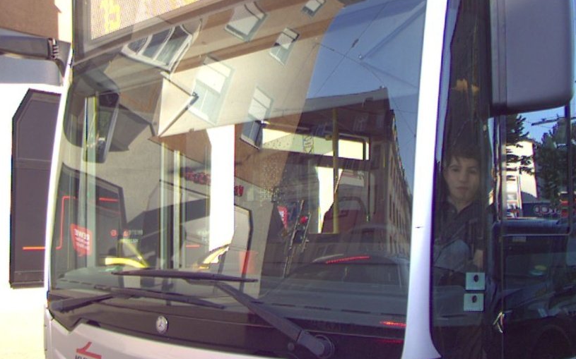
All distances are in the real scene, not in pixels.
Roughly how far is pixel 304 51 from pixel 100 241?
1696 mm

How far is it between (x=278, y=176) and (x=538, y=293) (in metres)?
1.35

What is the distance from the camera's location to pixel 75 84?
4.09m

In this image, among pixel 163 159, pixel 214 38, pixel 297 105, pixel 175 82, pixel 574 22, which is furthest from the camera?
pixel 163 159

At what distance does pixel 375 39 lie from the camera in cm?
278

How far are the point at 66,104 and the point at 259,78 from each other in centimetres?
135

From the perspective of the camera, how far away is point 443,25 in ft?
8.13

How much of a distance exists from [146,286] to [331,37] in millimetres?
1326

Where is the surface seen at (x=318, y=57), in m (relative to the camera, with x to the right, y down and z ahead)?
(0.11, -0.48, 3.00)

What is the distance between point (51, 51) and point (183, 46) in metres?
1.06

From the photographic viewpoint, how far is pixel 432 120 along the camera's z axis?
2.38 metres

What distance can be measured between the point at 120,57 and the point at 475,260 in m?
2.00

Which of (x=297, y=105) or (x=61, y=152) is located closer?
(x=297, y=105)

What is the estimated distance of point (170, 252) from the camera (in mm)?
4660

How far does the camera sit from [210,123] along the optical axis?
10.8 feet

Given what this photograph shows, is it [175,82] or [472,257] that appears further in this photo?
[175,82]

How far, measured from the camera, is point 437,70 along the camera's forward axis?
2449 mm

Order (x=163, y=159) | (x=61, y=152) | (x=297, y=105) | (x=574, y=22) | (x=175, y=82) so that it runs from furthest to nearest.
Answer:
(x=163, y=159) → (x=61, y=152) → (x=175, y=82) → (x=297, y=105) → (x=574, y=22)

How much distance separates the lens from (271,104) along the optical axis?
3098mm

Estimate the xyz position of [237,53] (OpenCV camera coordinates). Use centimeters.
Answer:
(-24, -56, 327)

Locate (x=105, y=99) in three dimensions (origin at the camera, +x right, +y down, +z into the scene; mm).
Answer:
(-1059, -458, 4017)

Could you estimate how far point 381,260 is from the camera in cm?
263

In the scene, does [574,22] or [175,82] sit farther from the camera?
[175,82]
